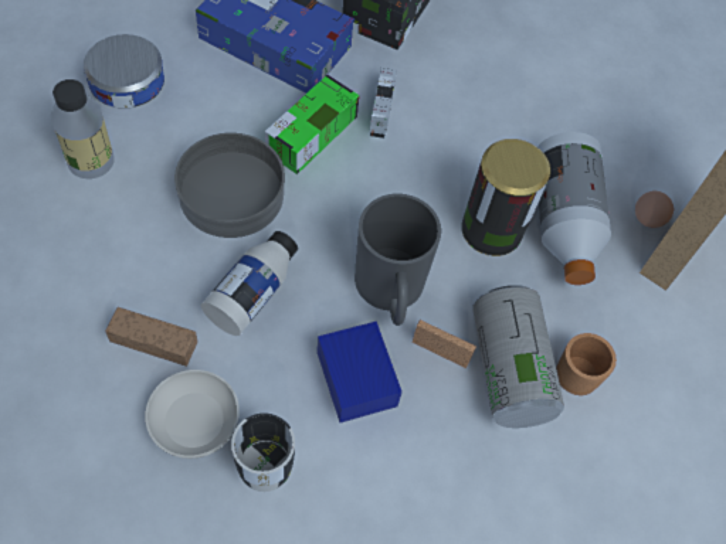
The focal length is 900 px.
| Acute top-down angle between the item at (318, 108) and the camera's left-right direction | 52 deg |
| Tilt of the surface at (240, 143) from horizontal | 88 deg |
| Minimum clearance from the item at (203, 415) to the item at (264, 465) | 1.1cm |
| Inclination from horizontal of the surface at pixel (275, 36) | 0 deg |
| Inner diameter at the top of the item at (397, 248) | 7.0cm |
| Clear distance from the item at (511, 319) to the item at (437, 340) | 0.6cm |
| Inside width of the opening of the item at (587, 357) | 4.0cm |
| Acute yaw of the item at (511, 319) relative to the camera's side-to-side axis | 84 deg |
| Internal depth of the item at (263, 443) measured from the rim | 6.2cm |
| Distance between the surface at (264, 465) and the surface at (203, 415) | 7.4cm |
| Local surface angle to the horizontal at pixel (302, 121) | 0 deg |
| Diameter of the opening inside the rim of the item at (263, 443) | 4.9cm |
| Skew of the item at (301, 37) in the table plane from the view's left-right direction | 31 deg |
